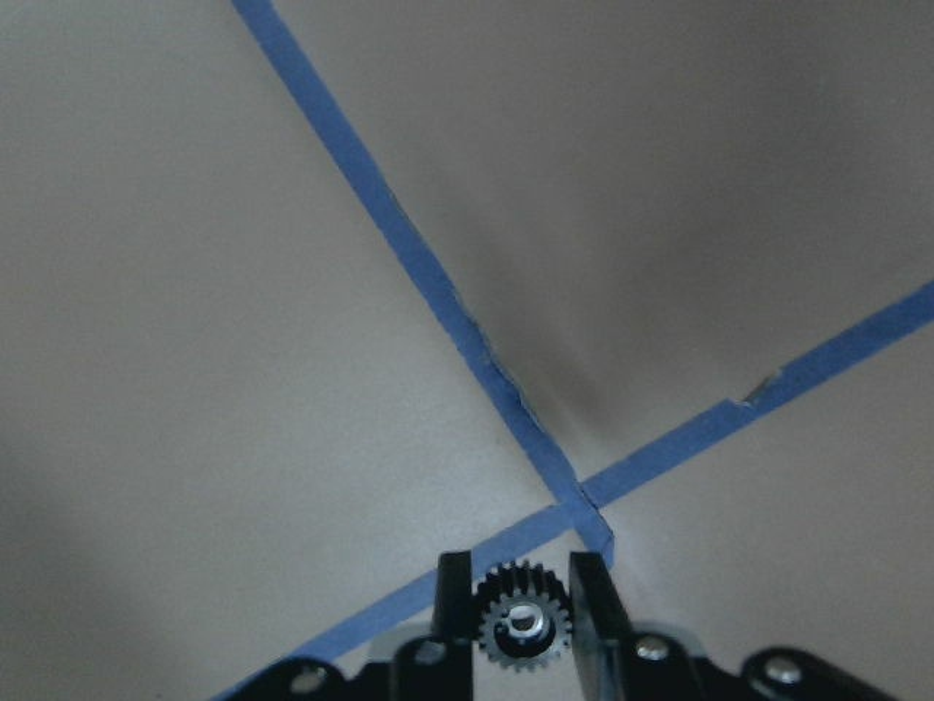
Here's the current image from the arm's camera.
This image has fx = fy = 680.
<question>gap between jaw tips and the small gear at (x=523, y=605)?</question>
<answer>0.4 in</answer>
